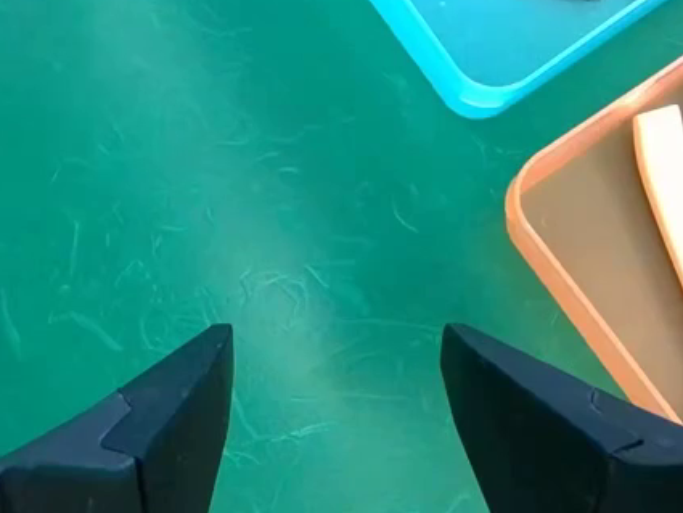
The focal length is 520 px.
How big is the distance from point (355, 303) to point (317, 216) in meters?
0.050

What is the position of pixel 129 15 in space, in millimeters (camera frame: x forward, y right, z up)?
(296, -123, 140)

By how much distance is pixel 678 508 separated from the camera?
0.176ft

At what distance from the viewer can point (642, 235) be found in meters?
0.260

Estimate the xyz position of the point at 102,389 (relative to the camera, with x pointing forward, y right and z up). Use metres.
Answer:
(0.283, -0.135, -0.075)

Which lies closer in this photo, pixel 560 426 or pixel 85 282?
pixel 560 426

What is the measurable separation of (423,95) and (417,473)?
193 mm

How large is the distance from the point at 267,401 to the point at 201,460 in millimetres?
199

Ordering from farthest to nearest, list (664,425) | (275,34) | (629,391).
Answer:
(275,34)
(629,391)
(664,425)

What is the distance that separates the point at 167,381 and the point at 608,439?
59mm

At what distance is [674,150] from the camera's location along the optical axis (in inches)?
9.90

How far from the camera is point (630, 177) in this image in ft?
0.864

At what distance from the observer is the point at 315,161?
0.919 feet

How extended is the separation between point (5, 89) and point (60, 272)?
0.390 feet

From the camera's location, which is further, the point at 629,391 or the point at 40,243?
the point at 40,243

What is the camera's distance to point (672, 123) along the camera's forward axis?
0.252m

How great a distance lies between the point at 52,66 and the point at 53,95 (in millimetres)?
18

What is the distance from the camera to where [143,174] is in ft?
0.948

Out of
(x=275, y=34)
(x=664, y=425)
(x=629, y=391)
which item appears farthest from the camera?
(x=275, y=34)

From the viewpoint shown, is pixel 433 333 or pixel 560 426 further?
pixel 433 333

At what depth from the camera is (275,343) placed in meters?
0.276

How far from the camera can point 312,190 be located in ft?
0.916

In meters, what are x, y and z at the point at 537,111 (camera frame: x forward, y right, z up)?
(0.273, 0.099, 0.073)
